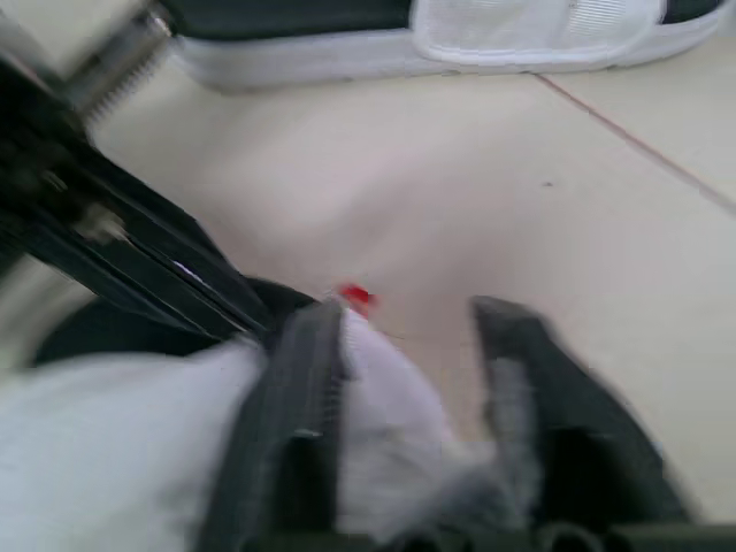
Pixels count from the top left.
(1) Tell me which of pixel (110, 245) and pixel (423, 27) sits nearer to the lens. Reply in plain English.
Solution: Pretty sure it's pixel (110, 245).
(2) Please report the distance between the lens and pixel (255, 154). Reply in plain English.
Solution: 18.4 centimeters from the camera.
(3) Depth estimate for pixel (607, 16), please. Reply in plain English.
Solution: Depth: 18.6 centimeters.
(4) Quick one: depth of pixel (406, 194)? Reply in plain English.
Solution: 17.4 centimeters, roughly.
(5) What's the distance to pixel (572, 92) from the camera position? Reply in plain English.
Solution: The depth is 20.0 centimeters.
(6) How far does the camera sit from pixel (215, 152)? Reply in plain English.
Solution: About 18.4 centimeters.
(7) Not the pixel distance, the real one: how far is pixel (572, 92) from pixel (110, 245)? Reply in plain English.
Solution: About 19.4 centimeters apart.
